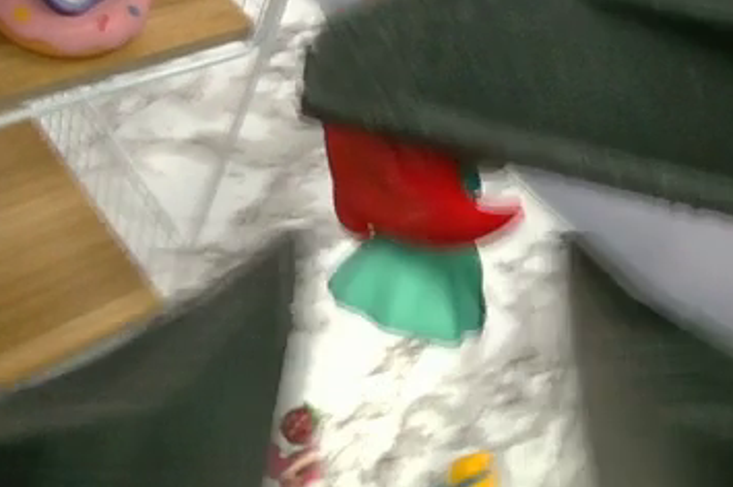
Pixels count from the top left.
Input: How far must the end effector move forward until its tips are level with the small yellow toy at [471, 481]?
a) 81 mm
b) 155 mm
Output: a
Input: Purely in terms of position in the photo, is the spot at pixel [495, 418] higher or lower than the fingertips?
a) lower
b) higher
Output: a
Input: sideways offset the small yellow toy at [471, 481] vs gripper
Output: 10 mm to the right
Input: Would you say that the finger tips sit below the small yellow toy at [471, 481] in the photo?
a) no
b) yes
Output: a
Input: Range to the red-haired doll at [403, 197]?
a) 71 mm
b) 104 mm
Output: b
